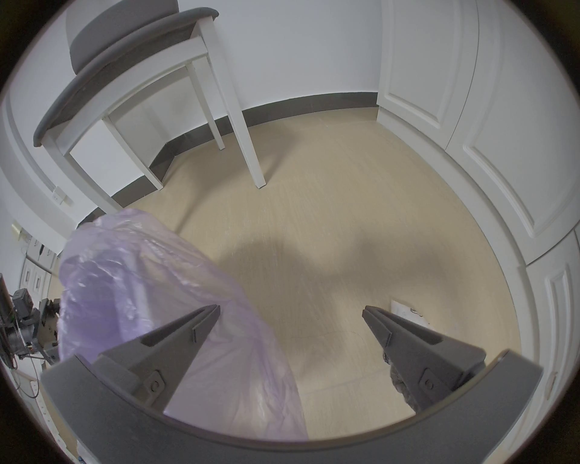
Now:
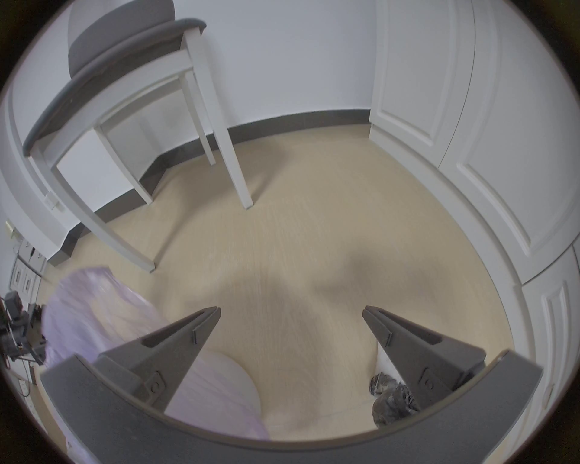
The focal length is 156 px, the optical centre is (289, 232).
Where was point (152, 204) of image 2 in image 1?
[163, 190]
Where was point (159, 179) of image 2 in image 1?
[168, 166]
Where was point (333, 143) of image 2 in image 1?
[341, 125]
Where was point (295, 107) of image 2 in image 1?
[303, 90]
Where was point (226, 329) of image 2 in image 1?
[244, 301]
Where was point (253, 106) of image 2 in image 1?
[260, 91]
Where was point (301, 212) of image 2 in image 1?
[313, 190]
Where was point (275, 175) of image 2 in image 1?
[285, 156]
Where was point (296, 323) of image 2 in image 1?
[312, 293]
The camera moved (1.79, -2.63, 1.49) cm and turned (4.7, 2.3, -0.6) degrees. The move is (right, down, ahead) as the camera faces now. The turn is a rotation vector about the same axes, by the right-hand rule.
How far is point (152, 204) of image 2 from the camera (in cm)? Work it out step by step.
Same point in image 1: (163, 190)
Lens distortion: too large to triangulate
Depth by eye ≈ 52.4 cm
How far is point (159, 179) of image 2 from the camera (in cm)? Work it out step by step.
Same point in image 1: (168, 166)
Lens distortion: too large to triangulate
Depth by eye ≈ 63.2 cm
